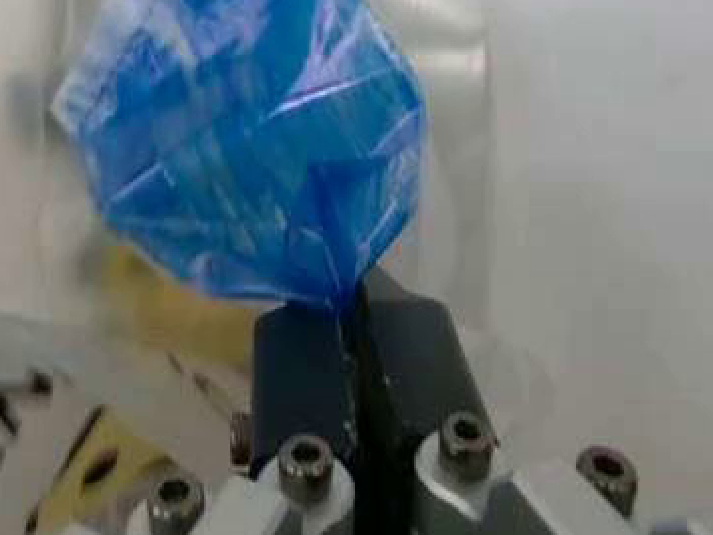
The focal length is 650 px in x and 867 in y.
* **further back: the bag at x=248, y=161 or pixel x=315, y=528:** the bag at x=248, y=161
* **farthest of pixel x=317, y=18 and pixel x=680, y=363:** pixel x=680, y=363
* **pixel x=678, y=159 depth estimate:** 297 millimeters
